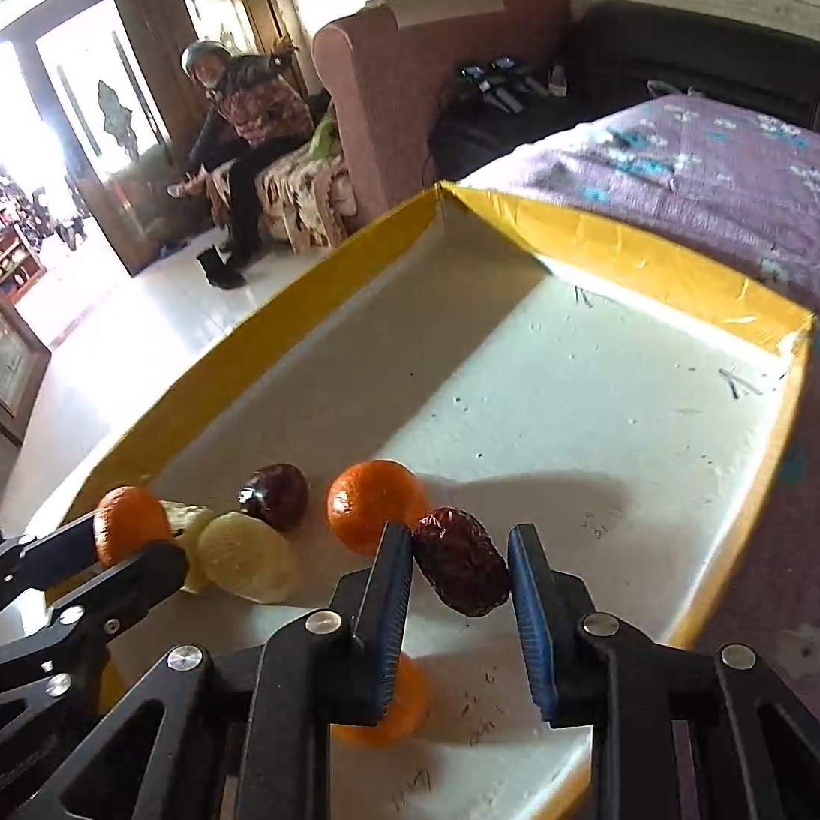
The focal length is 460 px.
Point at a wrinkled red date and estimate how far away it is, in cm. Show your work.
Location: (459, 561)
Endpoints: (427, 580), (492, 540)
Size in the image = √((492 - 427)² + (580 - 540)²) = 76 px
Physical size ≈ 2.0 cm
Distance = focal length × physical size / size in the image = 460 × 2.0 / 76 = 12.1 cm
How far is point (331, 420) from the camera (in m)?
0.21
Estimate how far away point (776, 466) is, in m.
0.12
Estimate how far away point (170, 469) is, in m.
0.20
